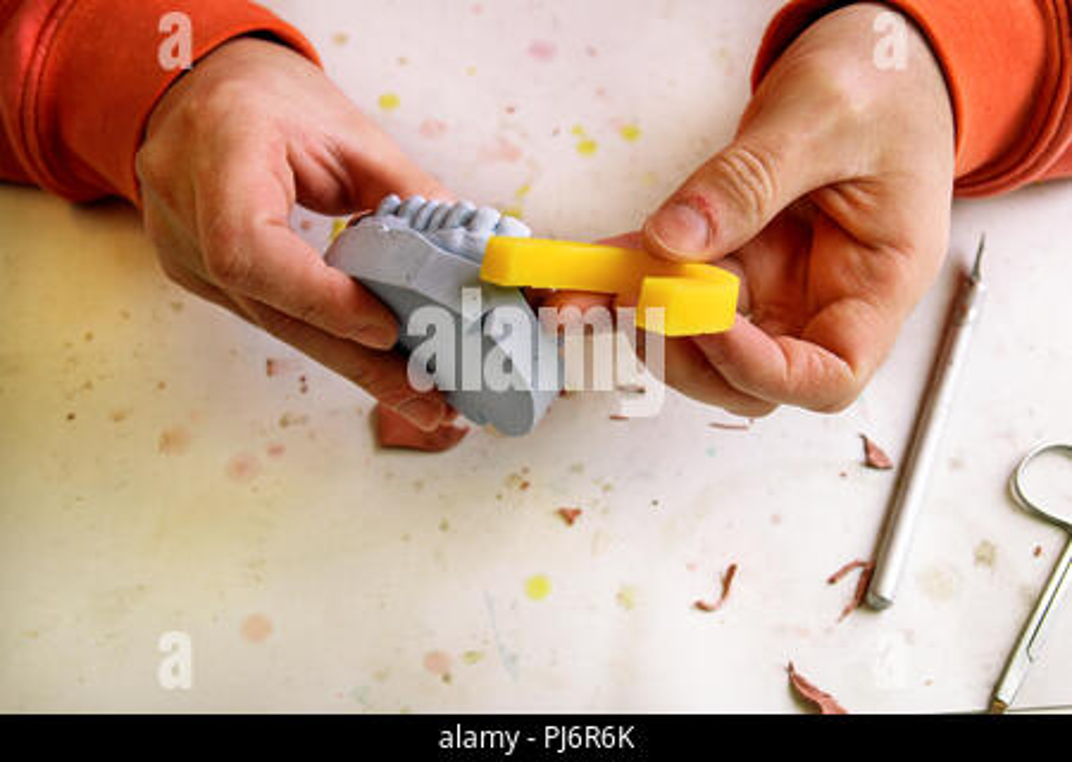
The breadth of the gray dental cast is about 5.3 centimetres.
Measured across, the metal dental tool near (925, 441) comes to 0.7 centimetres.
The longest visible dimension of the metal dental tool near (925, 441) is 14.5 centimetres.
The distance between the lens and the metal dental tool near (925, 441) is 54.5 centimetres.
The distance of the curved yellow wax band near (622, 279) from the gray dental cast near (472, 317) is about 4.7 centimetres.
